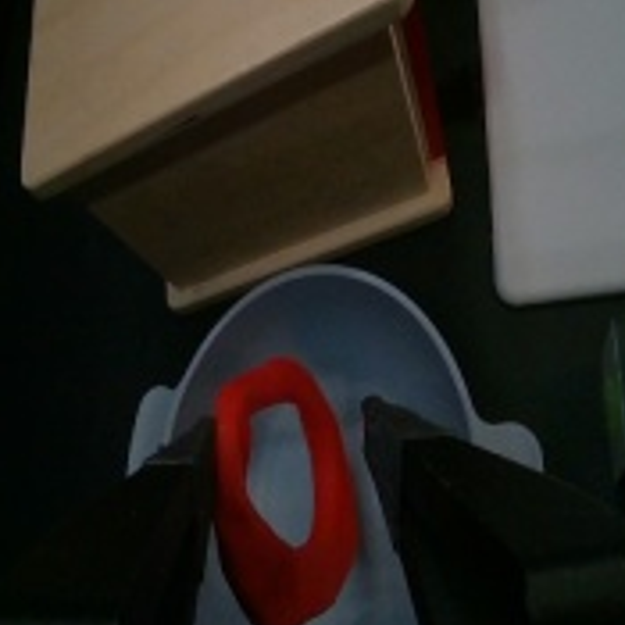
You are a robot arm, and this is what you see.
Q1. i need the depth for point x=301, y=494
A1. Around 23.7 cm.

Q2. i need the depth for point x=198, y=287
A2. Around 27.4 cm.

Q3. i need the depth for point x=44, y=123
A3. Around 20.4 cm.

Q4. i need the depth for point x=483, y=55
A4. Around 25.9 cm.

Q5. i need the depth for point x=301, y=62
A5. Around 17.5 cm.

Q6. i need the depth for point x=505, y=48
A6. Around 25.6 cm.

